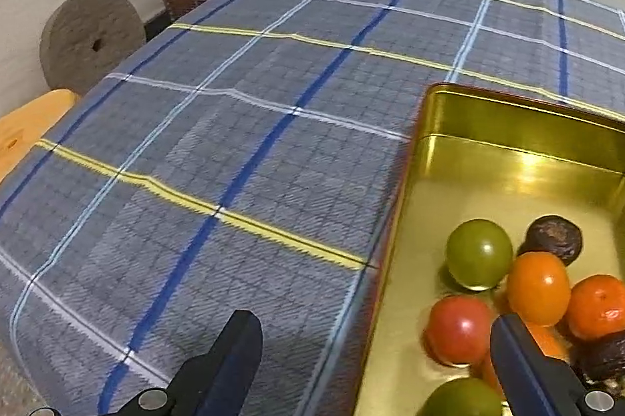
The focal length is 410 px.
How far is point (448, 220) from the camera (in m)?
0.249
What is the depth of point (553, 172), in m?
0.276
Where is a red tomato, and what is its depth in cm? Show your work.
Location: (459, 322)
Endpoints: (453, 364), (462, 295)
Size in the image = √((462 - 453)² + (364 - 295)²) = 70 px
Physical size ≈ 3.2 cm
Depth = focal length × physical size / size in the image = 410 × 3.2 / 70 = 18.7 cm
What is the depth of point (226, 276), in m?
0.223
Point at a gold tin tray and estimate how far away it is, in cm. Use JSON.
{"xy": [507, 159], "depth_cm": 28.2}
